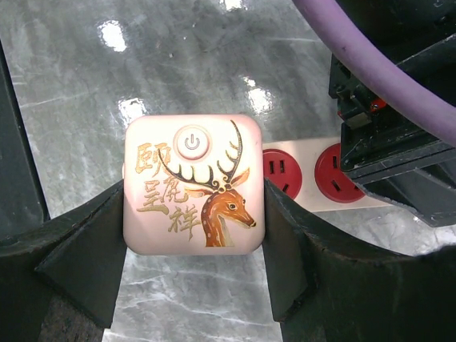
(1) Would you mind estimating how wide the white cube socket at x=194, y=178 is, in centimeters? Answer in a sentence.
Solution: To grasp the white cube socket at x=194, y=178, the gripper must open about 5.5 centimeters.
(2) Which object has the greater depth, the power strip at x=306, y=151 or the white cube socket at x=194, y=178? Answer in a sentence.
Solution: Of the power strip at x=306, y=151 and the white cube socket at x=194, y=178, the camera is farther from the power strip.
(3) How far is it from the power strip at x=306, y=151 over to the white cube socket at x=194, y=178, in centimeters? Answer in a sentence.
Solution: The estimated distance from the white cube socket at x=194, y=178 to the power strip at x=306, y=151 is 9.8 centimeters.
